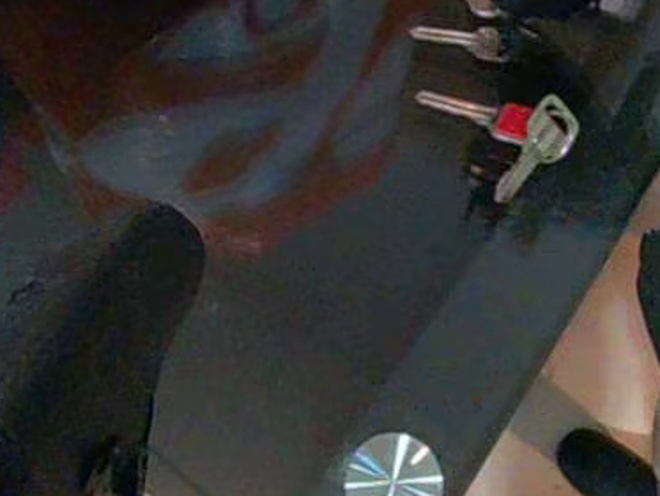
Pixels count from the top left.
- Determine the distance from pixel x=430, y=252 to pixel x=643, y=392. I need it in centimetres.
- 65.2cm or so.
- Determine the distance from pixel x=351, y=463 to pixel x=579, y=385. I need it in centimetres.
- 64.8cm or so.
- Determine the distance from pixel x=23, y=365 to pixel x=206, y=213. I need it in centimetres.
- 21.2cm or so.
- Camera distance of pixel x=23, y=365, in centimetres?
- Close to 6.5cm.
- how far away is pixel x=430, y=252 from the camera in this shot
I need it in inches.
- Roughly 10.3in from the viewpoint.
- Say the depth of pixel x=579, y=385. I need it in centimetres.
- Approximately 81.7cm.
